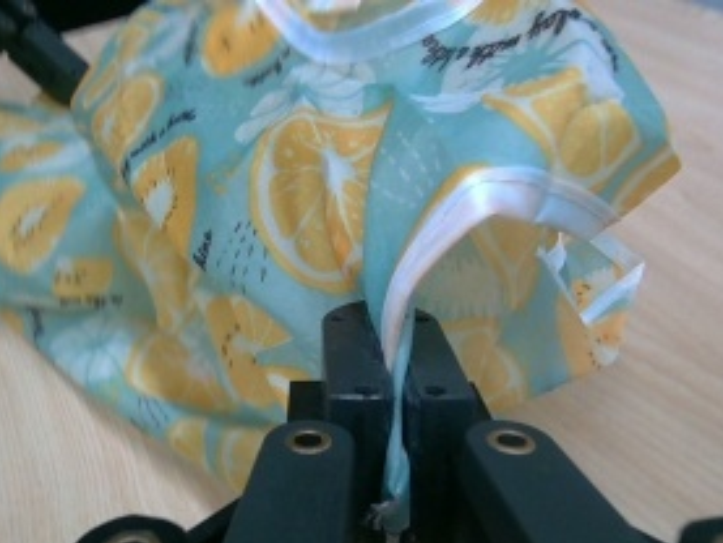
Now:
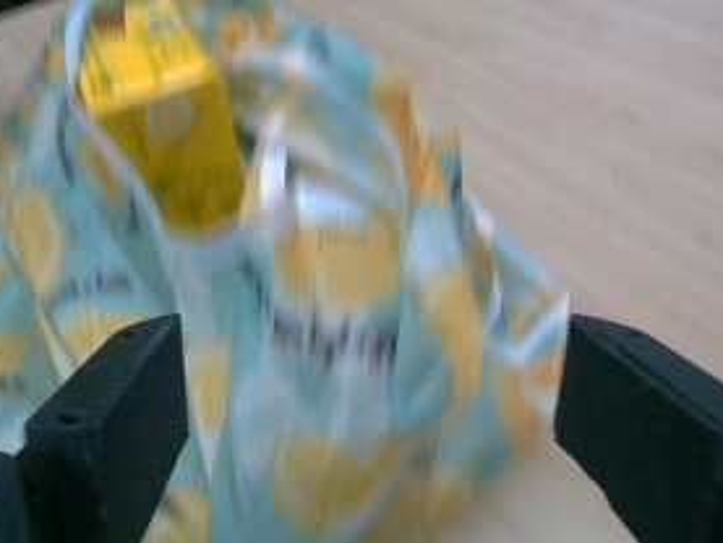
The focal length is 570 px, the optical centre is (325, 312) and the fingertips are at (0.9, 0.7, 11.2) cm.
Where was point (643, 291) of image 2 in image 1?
[706, 299]
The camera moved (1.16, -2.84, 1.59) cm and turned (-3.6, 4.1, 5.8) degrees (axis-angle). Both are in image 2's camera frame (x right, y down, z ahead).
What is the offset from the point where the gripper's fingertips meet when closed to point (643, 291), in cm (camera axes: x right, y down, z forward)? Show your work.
Same point in image 1: (706, 299)
Lens distortion: small
Without the rotation = (706, 299) rotated by (3.6, -4.1, -5.8) degrees = (647, 229)
Shift in y = 229 - 291 = -62 px
Pixels from centre = 229 - 312 = -83 px
Depth = (focal length * move down - pixels from centre * move ahead) / shift = (570 * (-2.84) - (-83) * 1.59) / (-62) = (-1618.8 - (-131.97)) / (-62) = -1486.83 / (-62) = 24.0 cm
Right of the camera = (x - centre x) * depth / focal length = (643 - 325) * 24.0 / 570 = 13.4 cm
Down from the camera = (y - centre y) * depth / focal length = (291 - 312) * 24.0 / 570 = -0.9 cm
From the fingertips = (right, down, depth) - fingertips = (13.4, -0.9, 24.0) - (0.9, 0.7, 11.2) = (12.5, -1.6, 12.8) cm
Between the fingers? no
